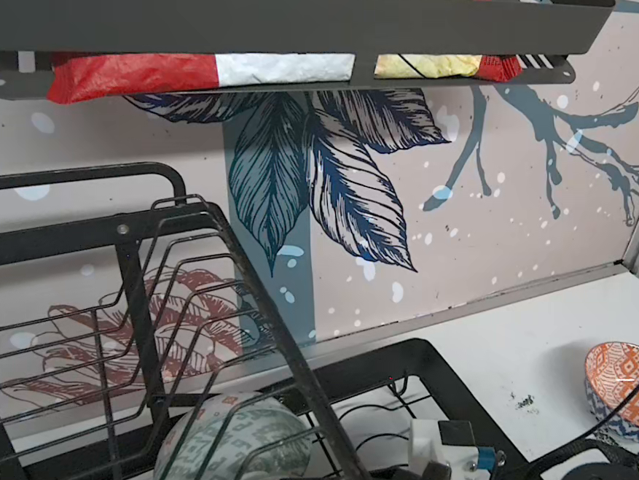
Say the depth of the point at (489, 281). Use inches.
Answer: 27 in or so.
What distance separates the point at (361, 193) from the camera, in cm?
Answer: Estimated at 55 cm.
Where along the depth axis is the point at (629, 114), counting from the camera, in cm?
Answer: Around 62 cm.
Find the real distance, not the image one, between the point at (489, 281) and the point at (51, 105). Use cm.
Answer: Best guess: 55 cm.
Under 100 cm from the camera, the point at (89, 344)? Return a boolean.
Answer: True
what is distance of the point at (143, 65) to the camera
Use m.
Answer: Maybe 0.27 m.
